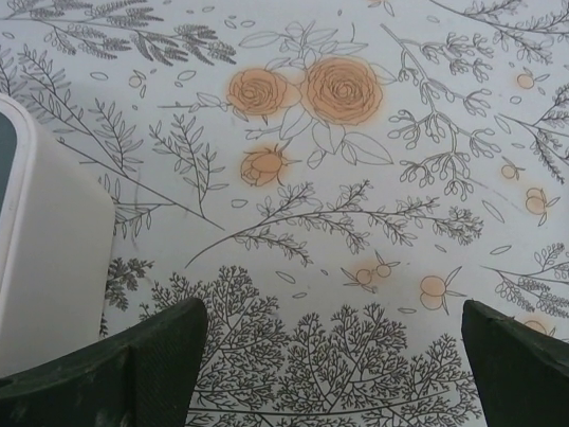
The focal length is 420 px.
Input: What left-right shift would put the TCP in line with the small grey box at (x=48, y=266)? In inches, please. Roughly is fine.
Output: left: 3
